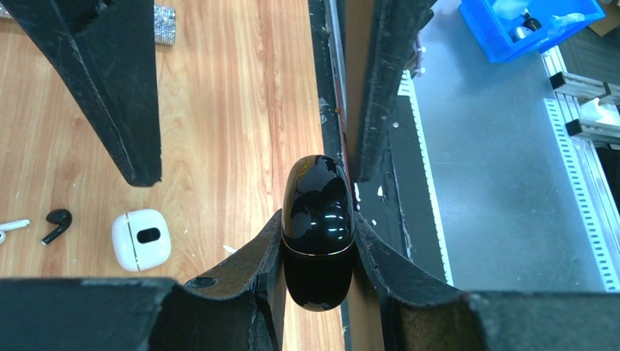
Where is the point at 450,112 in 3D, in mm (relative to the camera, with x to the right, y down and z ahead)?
(228, -103, 537)

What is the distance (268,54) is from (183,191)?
0.211 metres

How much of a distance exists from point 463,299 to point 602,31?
12.236 feet

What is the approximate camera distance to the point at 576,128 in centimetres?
64.3

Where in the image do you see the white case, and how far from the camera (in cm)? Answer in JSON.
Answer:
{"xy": [141, 239], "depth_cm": 29.7}

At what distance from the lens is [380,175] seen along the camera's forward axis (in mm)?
445

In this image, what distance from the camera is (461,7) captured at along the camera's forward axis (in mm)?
629

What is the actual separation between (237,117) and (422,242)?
28.2 cm

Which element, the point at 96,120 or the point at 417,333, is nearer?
the point at 417,333

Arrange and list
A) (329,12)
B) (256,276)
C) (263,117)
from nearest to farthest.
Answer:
(256,276)
(263,117)
(329,12)

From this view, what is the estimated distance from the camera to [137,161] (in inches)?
3.77

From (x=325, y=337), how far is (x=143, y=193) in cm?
23.7

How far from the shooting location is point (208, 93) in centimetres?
39.1

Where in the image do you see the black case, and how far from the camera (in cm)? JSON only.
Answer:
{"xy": [318, 195], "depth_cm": 10.2}

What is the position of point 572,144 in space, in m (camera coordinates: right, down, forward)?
(0.529, -0.063, 0.650)

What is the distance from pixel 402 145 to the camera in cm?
47.4

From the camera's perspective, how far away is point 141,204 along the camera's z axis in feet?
1.078

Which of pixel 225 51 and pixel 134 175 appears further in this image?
pixel 225 51

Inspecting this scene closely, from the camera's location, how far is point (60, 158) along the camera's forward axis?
12.42 inches
